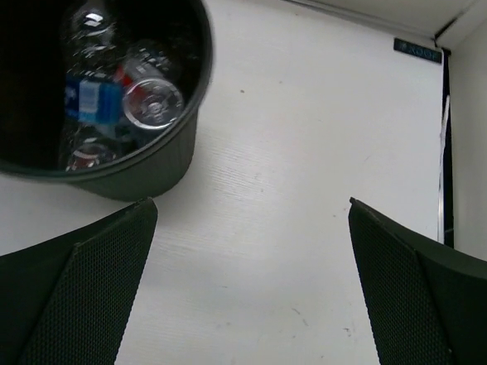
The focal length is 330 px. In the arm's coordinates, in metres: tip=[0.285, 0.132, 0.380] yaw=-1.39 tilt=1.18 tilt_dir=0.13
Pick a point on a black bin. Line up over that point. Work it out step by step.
Black bin: pixel (159, 1)
Where the gripper would land: (227, 249)
Error right in the image ≈ -0.087 m
Error up in the image ≈ 0.235 m
Image right, in the arm's axes = (cos(yaw), sin(yaw)) = (cos(-1.39), sin(-1.39)) = (0.180, -0.984)
Image up, in the arm's axes = (-sin(yaw), cos(yaw)) = (0.984, 0.180)
Move = error right * image right + error up * image up = -0.087 * (0.180, -0.984) + 0.235 * (0.984, 0.180) = (0.216, 0.128) m
Target = tip + move = (0.285, 0.132) + (0.216, 0.128) = (0.501, 0.260) m
Length of the move = sqrt(0.216^2 + 0.128^2) = 0.251 m
Lined up to begin with (within 0.02 m)? 0.251 >= 0.02, so no
